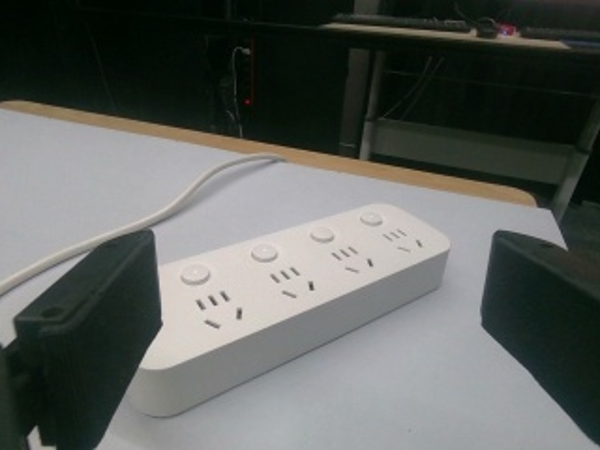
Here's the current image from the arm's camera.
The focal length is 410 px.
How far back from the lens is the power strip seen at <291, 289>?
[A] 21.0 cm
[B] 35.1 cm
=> A
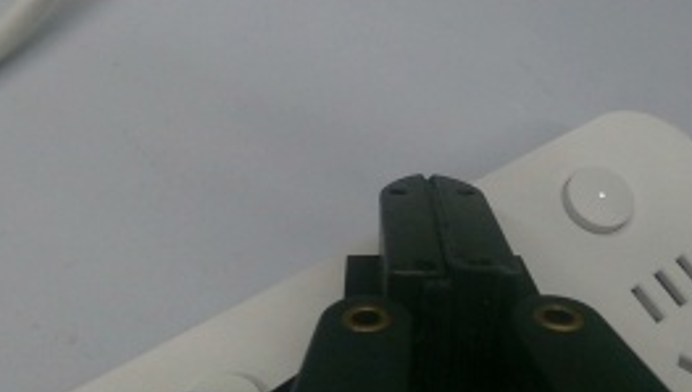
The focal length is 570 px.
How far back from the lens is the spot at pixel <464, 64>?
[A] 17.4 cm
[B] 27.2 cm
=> A
